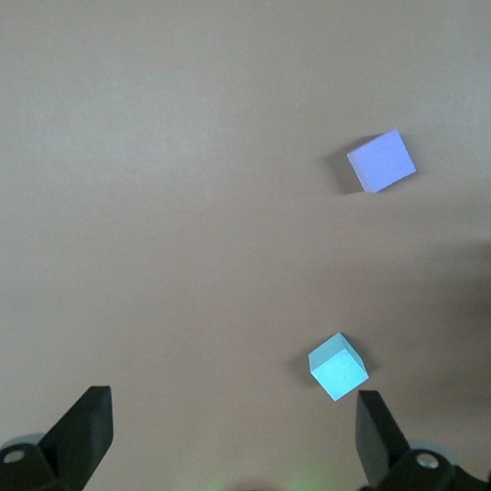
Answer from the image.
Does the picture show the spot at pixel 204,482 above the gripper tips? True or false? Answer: false
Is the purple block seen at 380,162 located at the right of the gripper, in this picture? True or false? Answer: true
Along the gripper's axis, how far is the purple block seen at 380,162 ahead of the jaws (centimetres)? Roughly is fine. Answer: 38
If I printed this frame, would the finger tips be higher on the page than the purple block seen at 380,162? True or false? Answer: false
